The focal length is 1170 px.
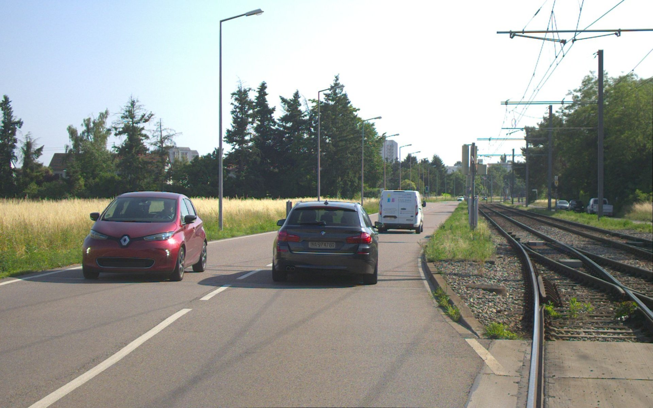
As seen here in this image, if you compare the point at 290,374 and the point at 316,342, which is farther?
the point at 316,342

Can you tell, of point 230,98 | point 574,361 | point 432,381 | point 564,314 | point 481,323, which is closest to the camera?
point 432,381

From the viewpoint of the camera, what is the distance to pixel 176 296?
17.0 meters

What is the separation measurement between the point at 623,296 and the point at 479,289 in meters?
2.53

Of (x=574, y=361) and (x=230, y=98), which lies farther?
(x=230, y=98)

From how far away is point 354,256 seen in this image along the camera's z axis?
19315mm

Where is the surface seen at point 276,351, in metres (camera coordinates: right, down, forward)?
(-0.46, 1.44, 11.20)

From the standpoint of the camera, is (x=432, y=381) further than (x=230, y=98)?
No

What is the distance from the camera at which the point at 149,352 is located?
36.3ft

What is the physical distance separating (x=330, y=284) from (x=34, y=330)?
8.83 meters

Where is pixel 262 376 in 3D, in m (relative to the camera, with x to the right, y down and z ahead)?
(-0.51, 1.45, 9.61)

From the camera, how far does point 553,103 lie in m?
73.3

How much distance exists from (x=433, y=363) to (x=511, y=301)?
8.34m

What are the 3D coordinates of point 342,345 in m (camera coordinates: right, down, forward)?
(0.19, 1.46, 11.75)

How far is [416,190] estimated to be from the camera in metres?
52.6

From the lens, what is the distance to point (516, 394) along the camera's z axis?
9031mm

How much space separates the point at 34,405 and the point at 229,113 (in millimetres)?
37677

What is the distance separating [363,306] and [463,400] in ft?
25.8

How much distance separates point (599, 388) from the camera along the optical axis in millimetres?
9359

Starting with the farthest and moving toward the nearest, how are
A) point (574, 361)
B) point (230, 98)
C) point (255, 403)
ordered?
point (230, 98) > point (574, 361) > point (255, 403)

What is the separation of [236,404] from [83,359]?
103 inches

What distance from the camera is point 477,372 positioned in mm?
10064

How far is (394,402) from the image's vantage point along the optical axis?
28.2 ft
